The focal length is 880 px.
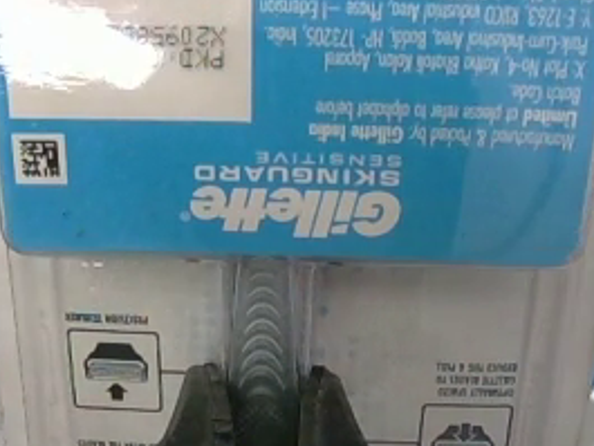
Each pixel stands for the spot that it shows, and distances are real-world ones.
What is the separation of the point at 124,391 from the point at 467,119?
0.074m

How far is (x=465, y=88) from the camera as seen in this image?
0.117m

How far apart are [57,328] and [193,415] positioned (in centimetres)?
3.9

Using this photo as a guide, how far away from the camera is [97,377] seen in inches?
5.84

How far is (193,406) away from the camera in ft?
0.397

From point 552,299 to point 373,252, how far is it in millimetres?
35

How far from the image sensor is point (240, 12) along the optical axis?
0.115 m

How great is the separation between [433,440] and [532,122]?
0.198 feet

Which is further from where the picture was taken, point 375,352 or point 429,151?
point 375,352

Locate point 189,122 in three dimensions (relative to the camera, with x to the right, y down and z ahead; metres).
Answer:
(-0.014, -0.013, 0.119)

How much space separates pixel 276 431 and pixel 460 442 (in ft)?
0.123

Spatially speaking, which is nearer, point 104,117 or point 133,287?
point 104,117

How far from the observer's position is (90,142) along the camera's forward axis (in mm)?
120

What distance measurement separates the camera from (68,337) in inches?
5.74

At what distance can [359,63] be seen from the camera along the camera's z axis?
0.117 m

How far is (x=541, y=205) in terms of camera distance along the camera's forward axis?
0.400 ft

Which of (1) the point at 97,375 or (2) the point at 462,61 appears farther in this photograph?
(1) the point at 97,375

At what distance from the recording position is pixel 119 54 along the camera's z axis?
4.58 inches

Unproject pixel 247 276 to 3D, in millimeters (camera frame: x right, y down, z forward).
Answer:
(-8, 9, 138)

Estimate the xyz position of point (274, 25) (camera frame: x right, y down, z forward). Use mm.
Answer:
(-3, -25, 115)

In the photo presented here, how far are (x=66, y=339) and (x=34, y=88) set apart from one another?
47 millimetres
